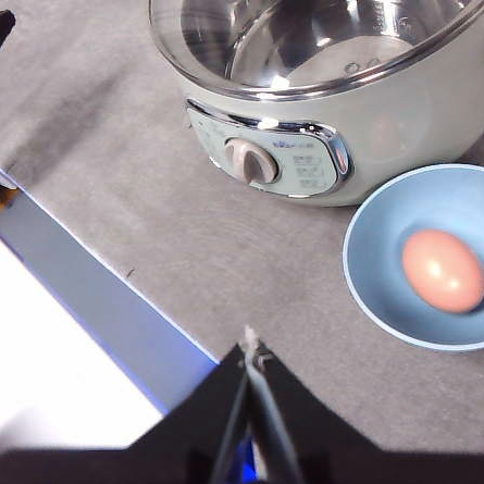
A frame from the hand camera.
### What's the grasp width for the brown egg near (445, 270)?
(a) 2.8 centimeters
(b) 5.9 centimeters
b

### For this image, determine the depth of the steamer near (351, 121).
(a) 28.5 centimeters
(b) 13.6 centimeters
a

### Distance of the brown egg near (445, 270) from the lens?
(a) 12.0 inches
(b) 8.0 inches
a

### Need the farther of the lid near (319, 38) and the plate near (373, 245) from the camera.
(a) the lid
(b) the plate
a

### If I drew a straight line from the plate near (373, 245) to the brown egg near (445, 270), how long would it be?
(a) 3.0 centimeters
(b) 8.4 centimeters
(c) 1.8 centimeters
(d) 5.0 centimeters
d

